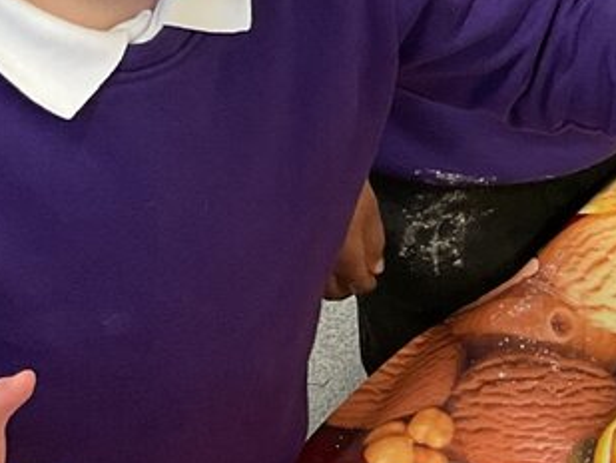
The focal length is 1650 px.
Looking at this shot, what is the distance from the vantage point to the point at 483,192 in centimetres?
89

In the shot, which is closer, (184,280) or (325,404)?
(184,280)

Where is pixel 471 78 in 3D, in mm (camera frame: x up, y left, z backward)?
(65, -69, -699)

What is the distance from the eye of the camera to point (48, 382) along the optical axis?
0.59 metres

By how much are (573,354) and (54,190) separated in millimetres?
258

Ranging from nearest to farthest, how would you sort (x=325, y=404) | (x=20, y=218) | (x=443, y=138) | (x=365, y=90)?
(x=20, y=218) < (x=365, y=90) < (x=443, y=138) < (x=325, y=404)

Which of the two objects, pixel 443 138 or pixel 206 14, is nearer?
pixel 206 14

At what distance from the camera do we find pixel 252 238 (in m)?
0.61

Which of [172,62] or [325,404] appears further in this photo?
[325,404]

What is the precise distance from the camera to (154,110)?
0.57 m

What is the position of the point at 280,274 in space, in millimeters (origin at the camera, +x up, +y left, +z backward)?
(-16, 11, -634)

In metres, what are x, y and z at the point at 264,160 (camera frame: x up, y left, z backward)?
(0.03, 0.02, -0.61)

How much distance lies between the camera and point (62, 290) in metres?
0.57

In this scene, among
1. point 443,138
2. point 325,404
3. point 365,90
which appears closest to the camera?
point 365,90

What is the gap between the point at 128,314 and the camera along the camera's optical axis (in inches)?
23.0

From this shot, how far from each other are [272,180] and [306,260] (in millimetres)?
50

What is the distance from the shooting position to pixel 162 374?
608 mm

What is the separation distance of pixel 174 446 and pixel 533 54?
0.72ft

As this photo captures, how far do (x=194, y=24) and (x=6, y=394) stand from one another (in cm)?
16

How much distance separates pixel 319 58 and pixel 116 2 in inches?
3.5

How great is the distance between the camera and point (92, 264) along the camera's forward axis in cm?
57

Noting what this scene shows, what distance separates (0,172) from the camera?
1.78 ft

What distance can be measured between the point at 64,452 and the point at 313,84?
16 cm
